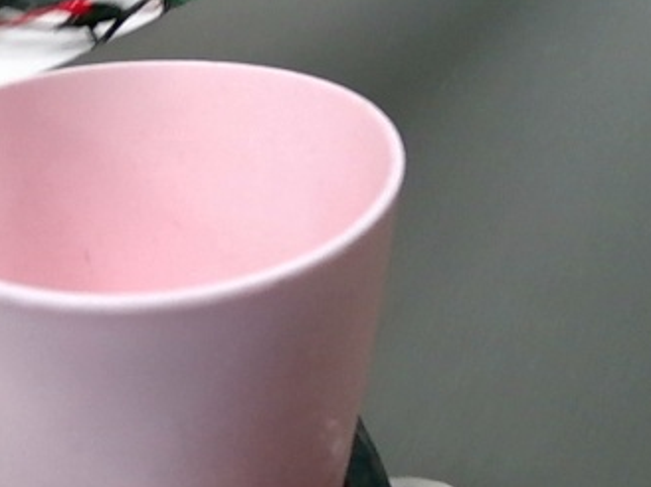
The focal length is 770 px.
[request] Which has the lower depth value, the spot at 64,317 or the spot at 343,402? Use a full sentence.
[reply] The spot at 64,317 and the spot at 343,402 differ in depth, and the closer of them is the spot at 64,317.
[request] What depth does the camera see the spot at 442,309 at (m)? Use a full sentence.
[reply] The distance between the camera and the spot at 442,309 comes out to 0.318 metres.
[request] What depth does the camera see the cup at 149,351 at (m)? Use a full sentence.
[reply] The distance from the camera to the cup at 149,351 is 0.072 metres.
